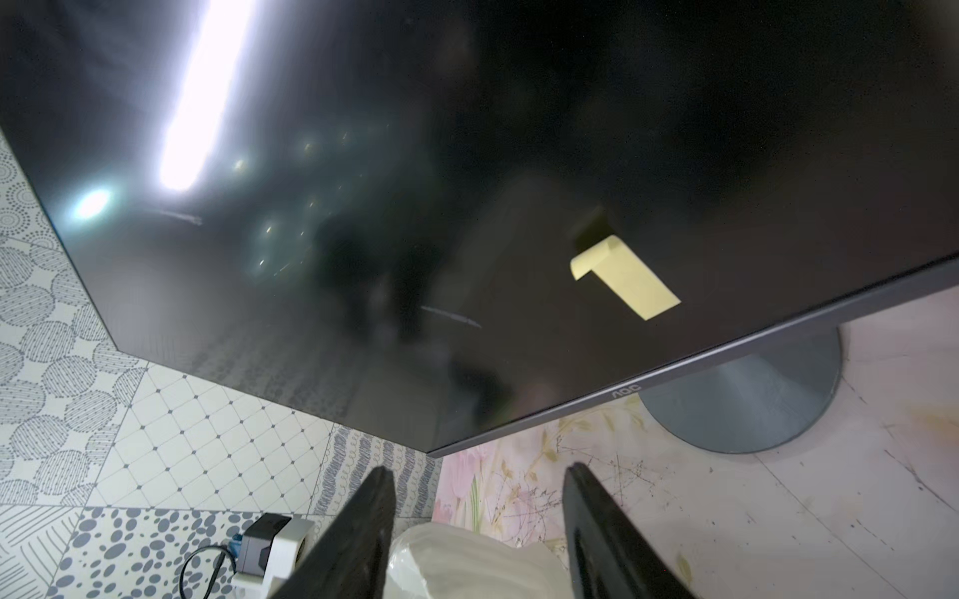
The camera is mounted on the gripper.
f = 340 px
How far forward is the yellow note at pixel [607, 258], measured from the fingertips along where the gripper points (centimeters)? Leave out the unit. 8.2
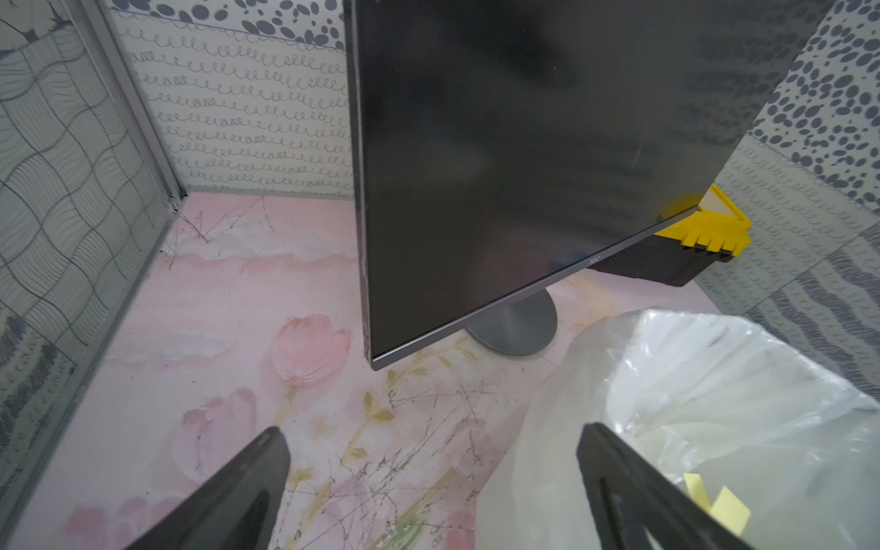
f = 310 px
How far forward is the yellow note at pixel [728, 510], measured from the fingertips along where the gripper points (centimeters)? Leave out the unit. 6.5
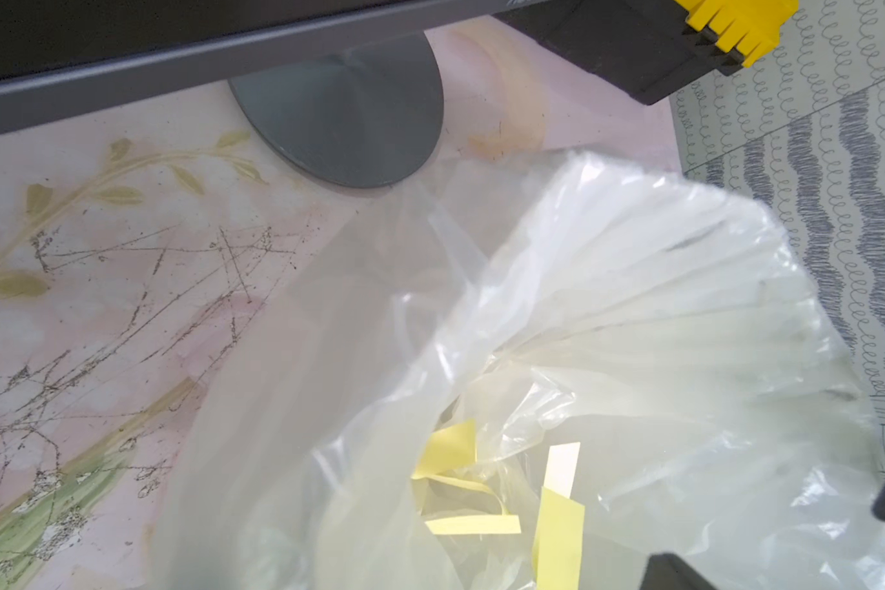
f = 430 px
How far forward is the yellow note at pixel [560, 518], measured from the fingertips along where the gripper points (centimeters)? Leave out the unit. 10.9
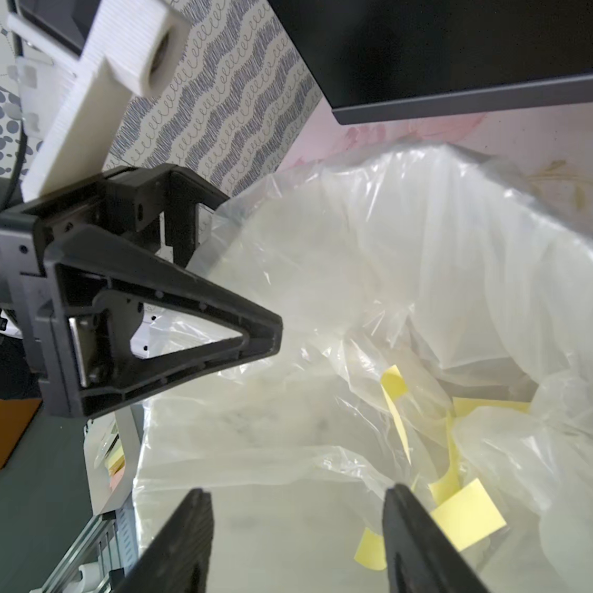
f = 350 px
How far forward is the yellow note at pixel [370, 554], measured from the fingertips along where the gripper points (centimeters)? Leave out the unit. 6.3
